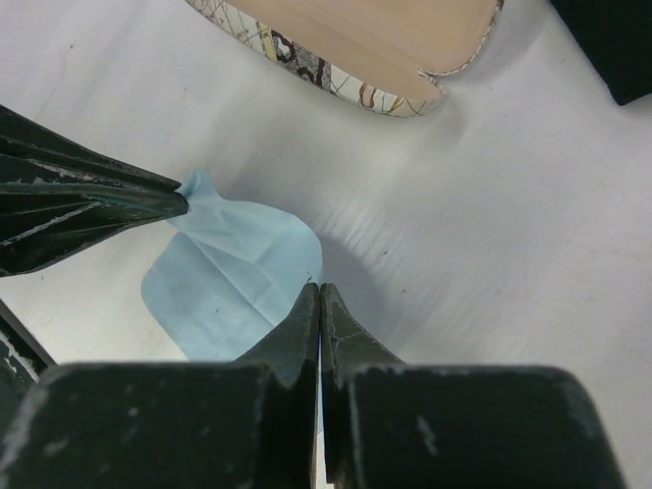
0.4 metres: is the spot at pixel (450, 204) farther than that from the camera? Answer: Nope
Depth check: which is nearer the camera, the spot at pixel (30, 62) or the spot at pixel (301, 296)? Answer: Between the spot at pixel (30, 62) and the spot at pixel (301, 296), the lens is nearest to the spot at pixel (301, 296).
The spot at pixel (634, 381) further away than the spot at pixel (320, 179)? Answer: Nope
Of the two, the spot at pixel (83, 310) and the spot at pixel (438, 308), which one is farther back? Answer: Checking the spot at pixel (83, 310) against the spot at pixel (438, 308), the farther from the camera turns out to be the spot at pixel (83, 310).
